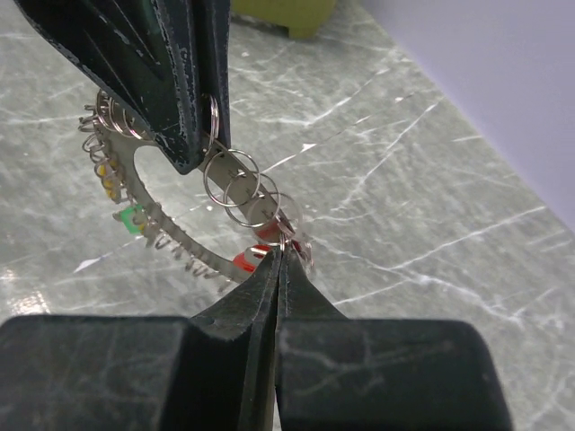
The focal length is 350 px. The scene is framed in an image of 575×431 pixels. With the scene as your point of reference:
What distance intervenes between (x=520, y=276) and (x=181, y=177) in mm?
476

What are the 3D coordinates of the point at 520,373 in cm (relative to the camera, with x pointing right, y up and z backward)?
(28.1, -19.7, -43.2)

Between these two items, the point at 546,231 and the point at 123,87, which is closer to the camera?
the point at 123,87

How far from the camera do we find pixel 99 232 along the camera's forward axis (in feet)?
1.231

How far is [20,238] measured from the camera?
0.354m

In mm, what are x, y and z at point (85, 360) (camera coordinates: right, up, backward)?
(-19, -13, -32)

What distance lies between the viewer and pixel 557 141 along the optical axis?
1.683 feet

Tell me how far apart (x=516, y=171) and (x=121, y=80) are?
615 mm

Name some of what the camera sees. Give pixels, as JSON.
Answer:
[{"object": "red key", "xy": [244, 261]}]

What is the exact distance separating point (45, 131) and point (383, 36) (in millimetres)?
546

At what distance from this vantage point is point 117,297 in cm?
35.4

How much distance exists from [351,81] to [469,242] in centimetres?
30.4

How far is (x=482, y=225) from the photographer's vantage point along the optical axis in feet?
1.672

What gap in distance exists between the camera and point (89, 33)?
0.127 meters

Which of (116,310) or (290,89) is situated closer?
(116,310)

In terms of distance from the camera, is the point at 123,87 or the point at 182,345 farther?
the point at 123,87

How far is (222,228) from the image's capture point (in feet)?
1.348

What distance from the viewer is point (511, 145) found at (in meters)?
0.567
